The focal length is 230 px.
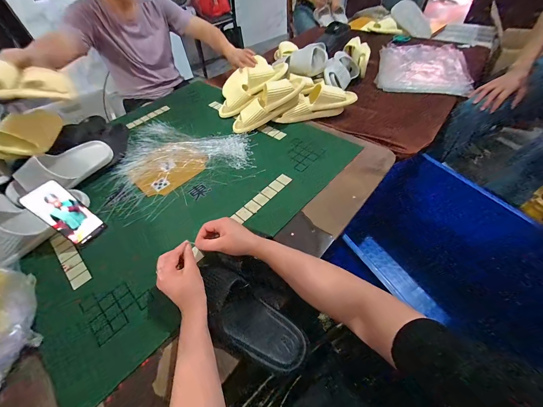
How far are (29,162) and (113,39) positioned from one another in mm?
746

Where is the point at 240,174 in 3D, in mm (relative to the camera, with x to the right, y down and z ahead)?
(-91, -84, 681)

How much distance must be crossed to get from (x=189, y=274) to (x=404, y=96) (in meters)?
1.012

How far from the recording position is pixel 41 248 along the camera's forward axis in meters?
0.585

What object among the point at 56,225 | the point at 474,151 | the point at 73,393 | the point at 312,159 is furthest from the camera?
the point at 474,151

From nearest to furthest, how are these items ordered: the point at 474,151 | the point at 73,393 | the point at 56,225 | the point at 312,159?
the point at 73,393
the point at 56,225
the point at 312,159
the point at 474,151

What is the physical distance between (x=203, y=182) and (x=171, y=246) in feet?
0.693

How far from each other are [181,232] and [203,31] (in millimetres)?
1032

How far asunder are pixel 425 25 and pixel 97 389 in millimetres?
1779

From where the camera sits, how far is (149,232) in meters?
0.583

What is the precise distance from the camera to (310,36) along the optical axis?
1.603m

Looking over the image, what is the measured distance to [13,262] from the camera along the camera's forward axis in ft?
1.777

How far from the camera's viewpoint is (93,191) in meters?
0.686

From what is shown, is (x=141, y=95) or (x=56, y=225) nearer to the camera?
(x=56, y=225)

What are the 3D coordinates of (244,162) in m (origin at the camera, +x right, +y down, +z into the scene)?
(-0.082, -0.126, 0.711)

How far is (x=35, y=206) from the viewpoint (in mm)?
500

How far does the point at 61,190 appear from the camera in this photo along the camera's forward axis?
52.9cm

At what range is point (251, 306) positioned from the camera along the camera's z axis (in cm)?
42.3

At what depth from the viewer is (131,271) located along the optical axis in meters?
0.520

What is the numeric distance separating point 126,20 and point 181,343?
1.319 m

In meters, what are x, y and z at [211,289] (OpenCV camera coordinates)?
(-0.112, 0.161, 0.437)

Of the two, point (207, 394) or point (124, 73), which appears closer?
point (207, 394)

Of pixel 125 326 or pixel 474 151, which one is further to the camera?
pixel 474 151
